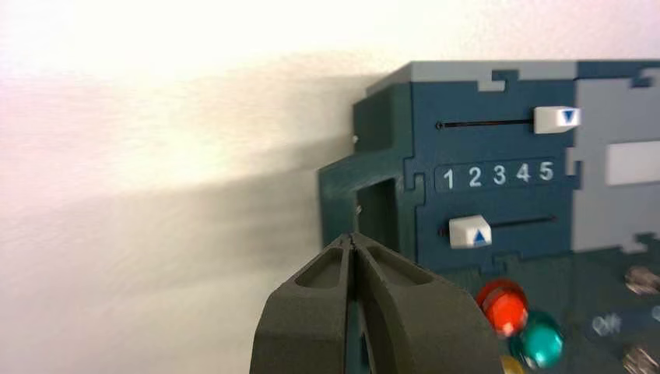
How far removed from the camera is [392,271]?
99 mm

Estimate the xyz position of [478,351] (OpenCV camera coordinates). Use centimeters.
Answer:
(3.1, 3.3, 6.9)

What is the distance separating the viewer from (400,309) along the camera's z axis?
2.99 inches

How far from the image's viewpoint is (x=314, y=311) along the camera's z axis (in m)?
0.076

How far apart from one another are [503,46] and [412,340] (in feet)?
0.620

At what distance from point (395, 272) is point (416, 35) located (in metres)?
0.140

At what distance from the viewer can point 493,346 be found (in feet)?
0.228

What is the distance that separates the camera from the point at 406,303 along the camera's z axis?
0.257 feet

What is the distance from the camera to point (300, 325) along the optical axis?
72 mm

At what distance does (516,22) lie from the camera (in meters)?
0.194

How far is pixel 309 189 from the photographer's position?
7.09 inches

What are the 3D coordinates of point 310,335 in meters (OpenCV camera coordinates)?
(-0.004, 0.030, 0.070)

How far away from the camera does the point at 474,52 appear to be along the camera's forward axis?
0.191 metres

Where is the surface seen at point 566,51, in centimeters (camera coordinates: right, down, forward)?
(14.4, -8.4, 20.3)

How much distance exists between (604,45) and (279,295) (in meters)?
0.250
